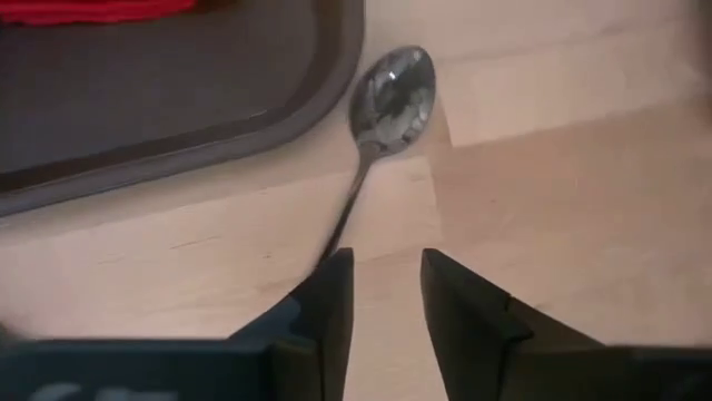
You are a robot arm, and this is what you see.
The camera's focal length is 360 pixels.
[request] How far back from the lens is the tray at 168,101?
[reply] Approximately 17.6cm.
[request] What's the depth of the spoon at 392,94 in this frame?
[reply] Approximately 17.9cm.
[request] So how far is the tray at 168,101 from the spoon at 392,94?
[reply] Approximately 11.0cm.
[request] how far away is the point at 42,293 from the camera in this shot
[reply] Approximately 17.4cm.
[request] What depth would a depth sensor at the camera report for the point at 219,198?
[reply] Approximately 18.2cm.
